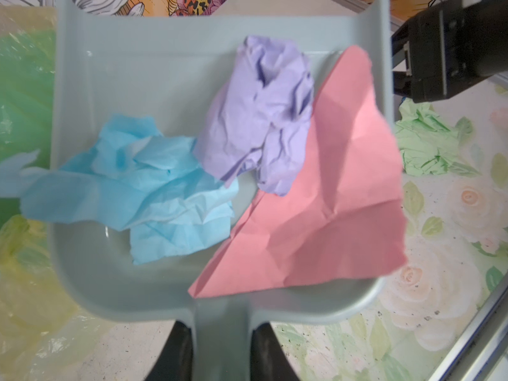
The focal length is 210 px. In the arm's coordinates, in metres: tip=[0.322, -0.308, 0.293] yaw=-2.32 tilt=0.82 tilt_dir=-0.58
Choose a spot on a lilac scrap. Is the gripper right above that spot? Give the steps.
Lilac scrap: pixel (253, 135)
Where the gripper would land: (250, 276)
Gap right in the image ≈ 0.019 m
Gap up in the image ≈ 0.055 m
Image right, in the arm's axes = (cos(yaw), sin(yaw)) = (cos(-2.32), sin(-2.32)) = (-0.681, -0.732)
Image up, in the arm's axes = (-sin(yaw), cos(yaw)) = (0.732, -0.681)
Move = gap right × image right + gap up × image up = 0.019 × (-0.681, -0.732) + 0.055 × (0.732, -0.681) = (0.027, -0.051) m
New position = tip + move = (0.322, -0.308) + (0.027, -0.051) = (0.349, -0.359) m
Length of the move = √(0.027² + (-0.051)²) = 0.058 m
Lined up (within 0.02 m)? 0.058 ≥ 0.02, so no
